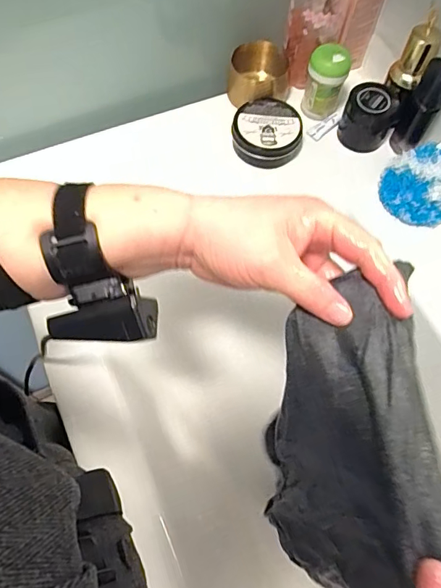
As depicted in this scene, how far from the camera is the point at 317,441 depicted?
1.017ft

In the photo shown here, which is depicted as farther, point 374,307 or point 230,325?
point 230,325

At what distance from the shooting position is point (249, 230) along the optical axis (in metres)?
0.259

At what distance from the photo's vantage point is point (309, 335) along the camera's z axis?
0.282 m

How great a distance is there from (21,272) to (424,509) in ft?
0.857

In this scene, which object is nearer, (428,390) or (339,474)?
(339,474)

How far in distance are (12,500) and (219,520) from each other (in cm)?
39.4

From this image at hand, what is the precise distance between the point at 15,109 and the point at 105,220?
659 mm

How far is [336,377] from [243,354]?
11.41 inches

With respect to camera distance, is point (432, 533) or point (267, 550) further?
point (267, 550)

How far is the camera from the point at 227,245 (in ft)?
0.860

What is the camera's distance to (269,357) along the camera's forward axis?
561 millimetres

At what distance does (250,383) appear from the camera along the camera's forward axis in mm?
556

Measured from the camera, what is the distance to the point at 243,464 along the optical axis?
535 millimetres

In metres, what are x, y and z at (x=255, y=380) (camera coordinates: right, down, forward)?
(0.042, 0.104, 0.558)

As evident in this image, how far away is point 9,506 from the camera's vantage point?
0.534 ft

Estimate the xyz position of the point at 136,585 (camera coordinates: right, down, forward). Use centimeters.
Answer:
(-5.4, 18.7, 29.5)

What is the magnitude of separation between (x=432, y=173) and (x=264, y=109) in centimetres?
20.8

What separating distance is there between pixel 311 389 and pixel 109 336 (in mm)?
134

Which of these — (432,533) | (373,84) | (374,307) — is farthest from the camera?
(373,84)

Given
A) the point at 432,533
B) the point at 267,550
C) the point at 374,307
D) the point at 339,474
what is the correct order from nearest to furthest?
the point at 432,533 < the point at 374,307 < the point at 339,474 < the point at 267,550

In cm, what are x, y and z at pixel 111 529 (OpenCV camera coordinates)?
(-7.2, 15.5, 30.4)

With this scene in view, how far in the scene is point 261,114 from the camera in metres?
0.550
